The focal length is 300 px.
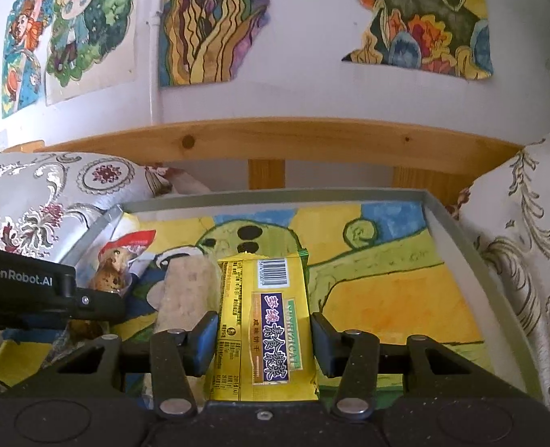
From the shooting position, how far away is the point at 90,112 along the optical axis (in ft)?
1.540

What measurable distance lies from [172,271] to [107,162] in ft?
0.741

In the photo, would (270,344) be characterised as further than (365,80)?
No

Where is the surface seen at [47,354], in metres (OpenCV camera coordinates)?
(-0.171, 0.095, 0.162)

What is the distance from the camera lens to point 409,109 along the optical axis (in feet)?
1.248

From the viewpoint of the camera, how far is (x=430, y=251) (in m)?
0.243

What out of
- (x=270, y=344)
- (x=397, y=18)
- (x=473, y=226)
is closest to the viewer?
(x=270, y=344)

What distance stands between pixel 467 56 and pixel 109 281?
20.38 inches

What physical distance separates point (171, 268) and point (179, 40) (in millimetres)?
383

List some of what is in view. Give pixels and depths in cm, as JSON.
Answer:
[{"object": "wall paintings", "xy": [217, 21], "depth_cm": 38.4}, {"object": "yellow biscuit packet", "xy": [263, 324], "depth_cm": 13.2}, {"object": "tray", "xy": [459, 243], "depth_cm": 21.5}, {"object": "pale rice cracker bar", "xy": [185, 292], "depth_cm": 19.5}, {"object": "wooden rail", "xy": [302, 138], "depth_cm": 36.0}]

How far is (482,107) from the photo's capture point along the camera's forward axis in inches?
13.78

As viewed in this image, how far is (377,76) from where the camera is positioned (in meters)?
0.375

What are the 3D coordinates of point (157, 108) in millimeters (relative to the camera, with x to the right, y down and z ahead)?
(-190, -192, 444)

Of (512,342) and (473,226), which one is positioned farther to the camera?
(473,226)

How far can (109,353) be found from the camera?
7.0cm

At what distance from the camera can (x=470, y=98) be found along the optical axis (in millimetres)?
350

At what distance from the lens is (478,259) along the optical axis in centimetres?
18.5

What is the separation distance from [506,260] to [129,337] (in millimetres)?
296
